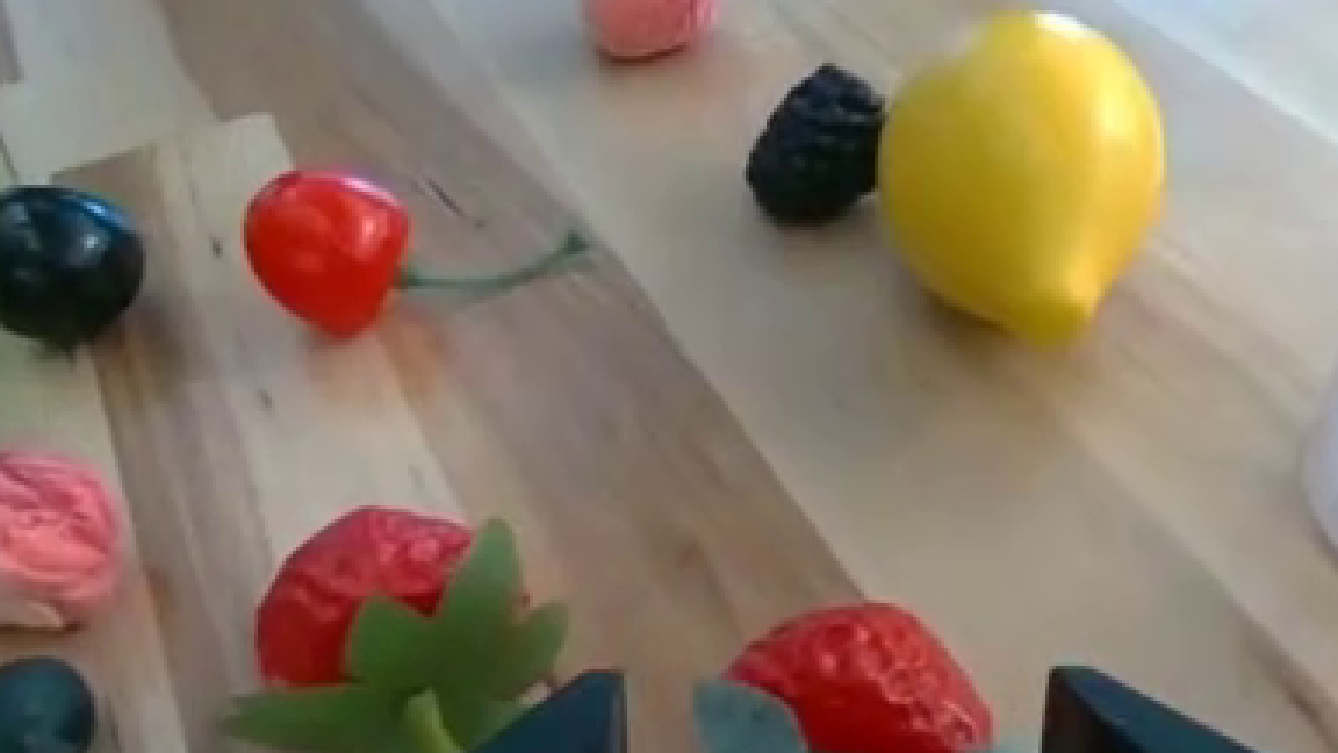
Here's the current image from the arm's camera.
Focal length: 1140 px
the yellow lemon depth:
16.1 cm
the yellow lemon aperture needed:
4.3 cm
